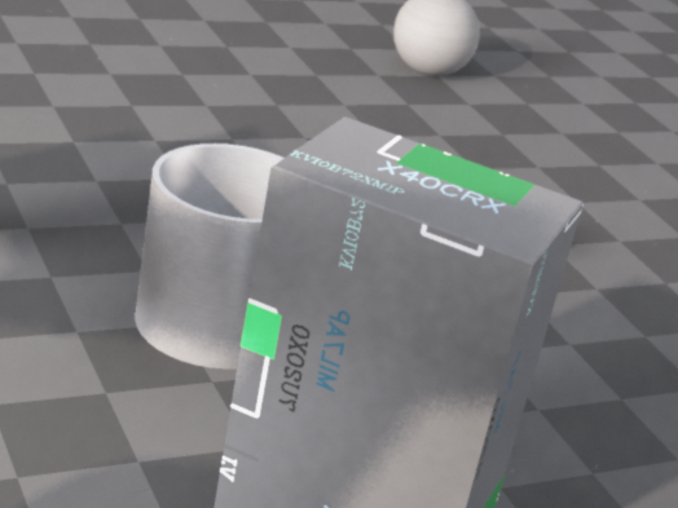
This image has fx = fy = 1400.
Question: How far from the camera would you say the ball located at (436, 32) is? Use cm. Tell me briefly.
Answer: Roughly 105.4 cm.

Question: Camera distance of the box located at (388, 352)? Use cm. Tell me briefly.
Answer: 52.7 cm.

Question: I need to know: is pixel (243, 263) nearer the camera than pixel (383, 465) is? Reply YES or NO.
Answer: NO.

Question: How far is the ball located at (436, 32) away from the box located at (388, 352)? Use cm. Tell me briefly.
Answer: It's about 56.8 cm.

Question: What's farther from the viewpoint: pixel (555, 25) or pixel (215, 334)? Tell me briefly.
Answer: Pixel (555, 25) is farther.

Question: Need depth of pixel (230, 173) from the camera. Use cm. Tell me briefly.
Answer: I'd estimate 73.0 cm.

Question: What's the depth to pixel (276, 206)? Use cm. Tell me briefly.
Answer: Approximately 52.4 cm.

